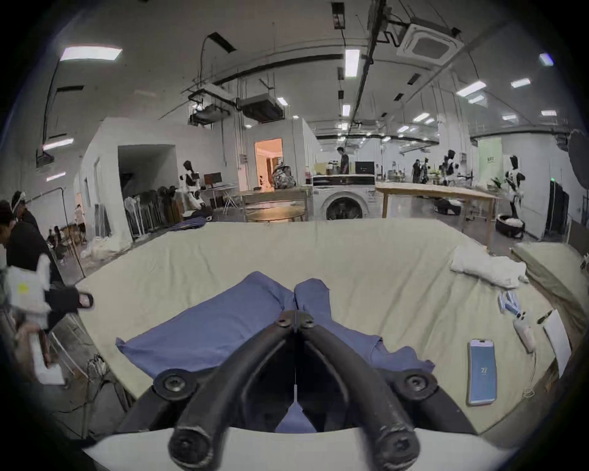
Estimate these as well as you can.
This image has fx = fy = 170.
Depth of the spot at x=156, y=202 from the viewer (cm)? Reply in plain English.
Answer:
From where the picture was taken, the spot at x=156, y=202 is about 404 cm away.
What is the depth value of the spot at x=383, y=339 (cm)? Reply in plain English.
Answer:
The distance from the camera to the spot at x=383, y=339 is 28 cm.
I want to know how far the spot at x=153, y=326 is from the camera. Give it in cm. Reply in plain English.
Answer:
From where the picture was taken, the spot at x=153, y=326 is about 33 cm away.
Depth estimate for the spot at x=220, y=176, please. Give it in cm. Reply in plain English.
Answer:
The spot at x=220, y=176 sits 563 cm from the camera.
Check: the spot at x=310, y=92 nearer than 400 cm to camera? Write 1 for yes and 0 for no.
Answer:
0
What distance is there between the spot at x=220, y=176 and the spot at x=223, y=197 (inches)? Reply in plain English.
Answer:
As the crow flies, the spot at x=220, y=176 to the spot at x=223, y=197 is 32 in.
